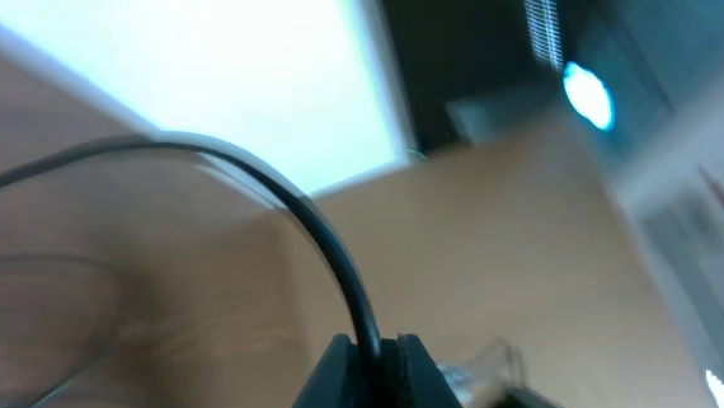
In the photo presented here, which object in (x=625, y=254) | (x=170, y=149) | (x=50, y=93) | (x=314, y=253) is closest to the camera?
(x=50, y=93)

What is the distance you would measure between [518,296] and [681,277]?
2733 millimetres

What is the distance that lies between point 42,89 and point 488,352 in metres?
0.886

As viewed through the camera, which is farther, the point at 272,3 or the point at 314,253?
the point at 314,253

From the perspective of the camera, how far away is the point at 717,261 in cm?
262.6

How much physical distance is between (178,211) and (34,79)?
259 mm

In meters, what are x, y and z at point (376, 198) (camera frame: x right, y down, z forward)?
(0.037, -0.012, 1.031)

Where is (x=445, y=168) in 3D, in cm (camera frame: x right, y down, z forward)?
(20.3, -8.6, 100.1)

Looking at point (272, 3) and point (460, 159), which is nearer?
point (272, 3)

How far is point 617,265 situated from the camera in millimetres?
863

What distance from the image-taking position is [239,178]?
38.03 inches

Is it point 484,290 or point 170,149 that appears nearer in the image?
point 170,149

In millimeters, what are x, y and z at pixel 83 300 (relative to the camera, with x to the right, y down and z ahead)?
(-295, 102, 442)

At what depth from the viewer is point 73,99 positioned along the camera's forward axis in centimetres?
53.3

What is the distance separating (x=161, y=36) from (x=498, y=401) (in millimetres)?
534

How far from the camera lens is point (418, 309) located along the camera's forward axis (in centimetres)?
94.1

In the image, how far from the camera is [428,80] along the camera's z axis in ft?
3.018

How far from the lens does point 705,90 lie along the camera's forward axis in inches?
74.30

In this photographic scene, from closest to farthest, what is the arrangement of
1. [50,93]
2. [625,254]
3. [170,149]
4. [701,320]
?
1. [50,93]
2. [170,149]
3. [625,254]
4. [701,320]

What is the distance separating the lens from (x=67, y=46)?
48.3 cm

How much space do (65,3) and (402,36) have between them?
51.9 centimetres

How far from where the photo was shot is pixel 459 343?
90.2 cm

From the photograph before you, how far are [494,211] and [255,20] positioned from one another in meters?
0.659
